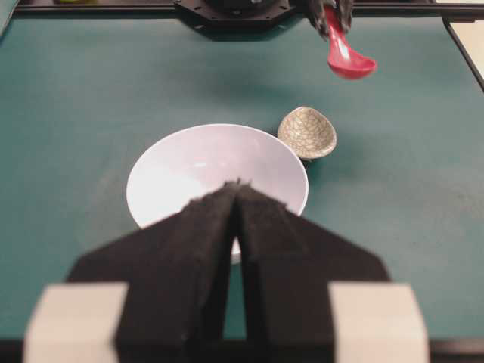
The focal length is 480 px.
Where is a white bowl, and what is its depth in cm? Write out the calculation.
Location: (151, 181)
Endpoints: (127, 179), (302, 165)
Size in pixels = √((302 − 127)² + (179 − 165)²) = 176 px
Real size ≈ 15.6 cm
Depth = focal length × real size / size in pixels = 480 × 15.6 / 176 = 42.5 cm
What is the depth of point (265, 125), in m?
0.553
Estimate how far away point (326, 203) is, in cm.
46.7
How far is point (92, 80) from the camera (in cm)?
62.2
